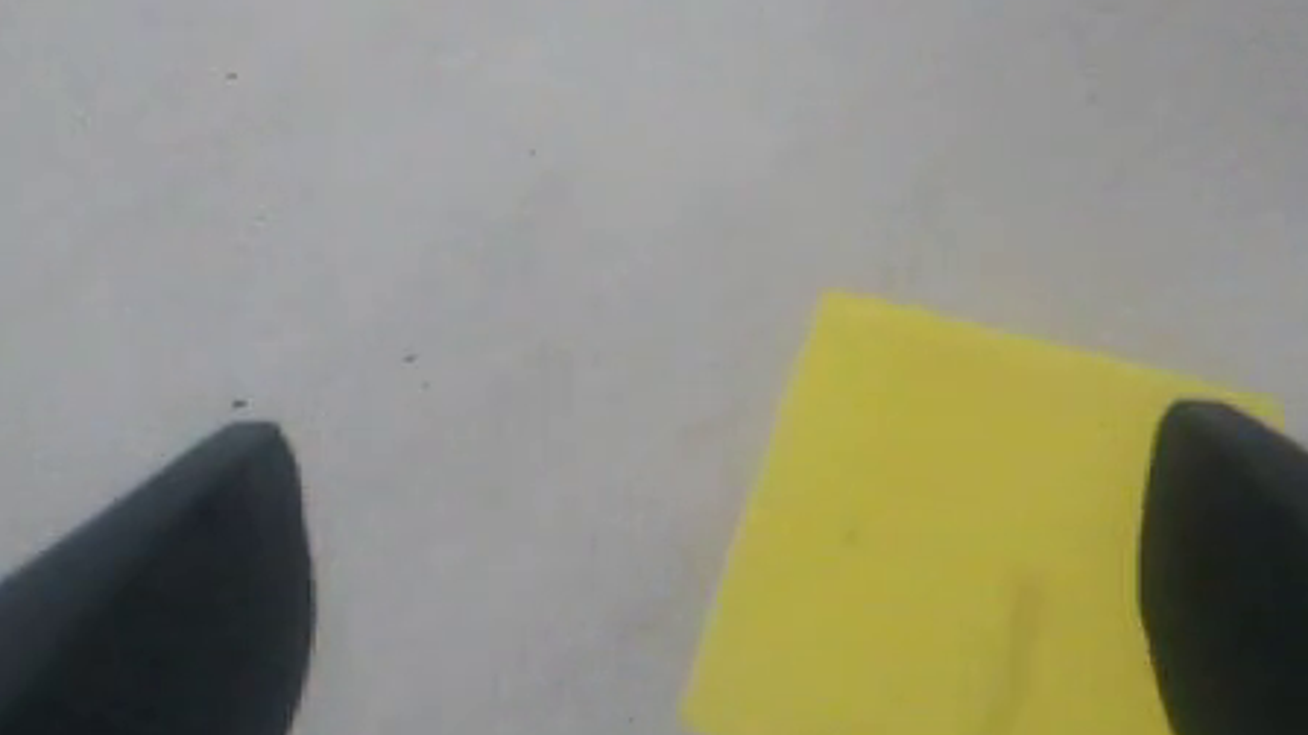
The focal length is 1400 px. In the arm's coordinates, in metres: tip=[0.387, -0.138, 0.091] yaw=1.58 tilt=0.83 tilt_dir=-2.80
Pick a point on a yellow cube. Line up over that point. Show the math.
Yellow cube: at (929, 639)
Going straight down, the gripper lands at: (854, 637)
Error right in the picture ≈ 0.009 m
Error up in the picture ≈ 0.000 m
Picture right, in the arm's axes = (cos(yaw), sin(yaw)) = (cos(1.58), sin(1.58)) = (-0.009, 1.000)
Picture up, in the arm's axes = (-sin(yaw), cos(yaw)) = (-1.000, -0.009)
Move = error right × picture right + error up × picture up = 0.009 × (-0.009, 1.000) + 0.000 × (-1.000, -0.009) = (0.000, 0.009) m
Goal = tip + move = (0.387, -0.138) + (0.000, 0.009) = (0.387, -0.129) m
Length of the move = √(0.000² + 0.009²) = 0.009 m
Lined up already (within 0.02 m)? 0.009 < 0.02, so yes
